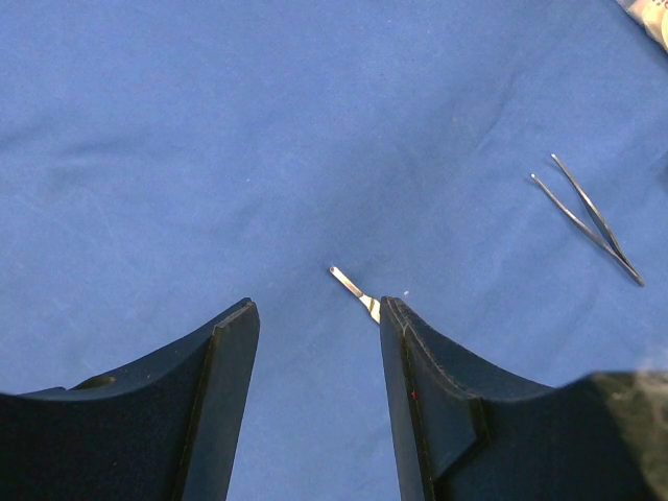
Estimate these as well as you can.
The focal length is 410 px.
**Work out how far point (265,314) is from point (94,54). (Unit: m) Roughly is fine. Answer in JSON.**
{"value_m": 0.16}

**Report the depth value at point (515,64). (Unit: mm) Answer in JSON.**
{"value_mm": 218}

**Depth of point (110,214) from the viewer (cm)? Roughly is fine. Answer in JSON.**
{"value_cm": 22}

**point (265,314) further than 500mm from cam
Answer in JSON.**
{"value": false}

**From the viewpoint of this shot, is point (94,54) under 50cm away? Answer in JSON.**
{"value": true}

